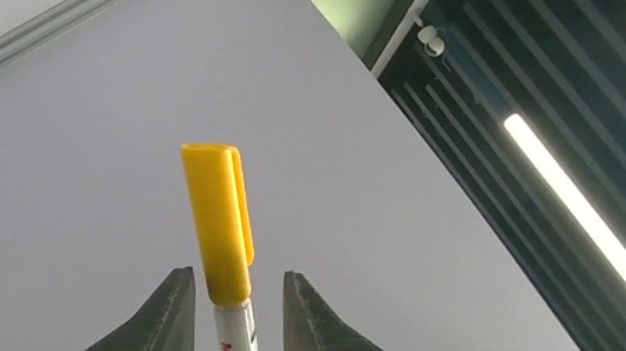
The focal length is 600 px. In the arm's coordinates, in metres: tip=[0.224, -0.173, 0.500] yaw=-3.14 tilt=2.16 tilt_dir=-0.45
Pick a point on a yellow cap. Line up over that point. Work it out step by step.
Yellow cap: pixel (211, 164)
Spot straight below the gripper: (241, 281)
Gap right in the picture: about -0.022 m
Gap up in the picture: about -0.022 m (measured in the arm's xy plane; from this camera angle, the point appears above the landing spot)
Picture right, in the arm's axes = (cos(yaw), sin(yaw)) = (cos(-3.14), sin(-3.14)) = (-1.000, -0.002)
Picture up, in the arm's axes = (-sin(yaw), cos(yaw)) = (0.002, -1.000)
Move = gap right * picture right + gap up * picture up = -0.022 * (-1.000, -0.002) + (-0.022) * (0.002, -1.000) = (0.022, 0.022) m
Goal = tip + move = (0.224, -0.173) + (0.022, 0.022) = (0.246, -0.151) m
Distance to move = sqrt(0.022^2 + 0.022^2) = 0.031 m
Lined up before moving (within 0.02 m)? 0.031 >= 0.02, so no
